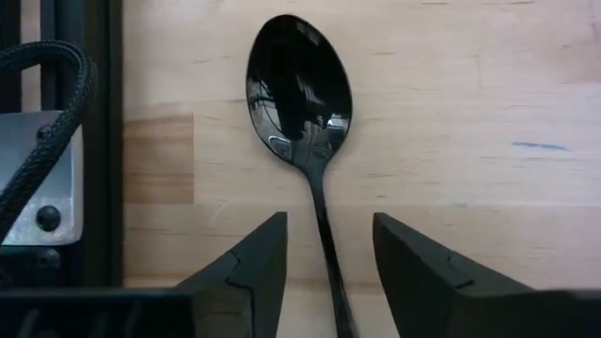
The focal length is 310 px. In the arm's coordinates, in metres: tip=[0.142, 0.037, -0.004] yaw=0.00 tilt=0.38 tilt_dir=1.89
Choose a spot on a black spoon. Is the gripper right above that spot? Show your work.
Black spoon: pixel (299, 79)
Going straight down, the gripper lands at: (332, 221)
Error right in the picture ≈ -0.011 m
Error up in the picture ≈ 0.052 m
Picture right, in the arm's axes = (cos(yaw), sin(yaw)) = (cos(0.00), sin(0.00)) = (1.000, 0.000)
Picture up, in the arm's axes = (-sin(yaw), cos(yaw)) = (0.000, 1.000)
Move = error right · picture right + error up · picture up = -0.011 · (1.000, 0.000) + 0.052 · (0.000, 1.000) = (-0.011, 0.052) m
Target = tip + move = (0.142, 0.037) + (-0.011, 0.052) = (0.131, 0.089) m
Distance to move = √((-0.011)² + 0.052²) = 0.053 m
Lined up (within 0.02 m)? 0.053 ≥ 0.02, so no
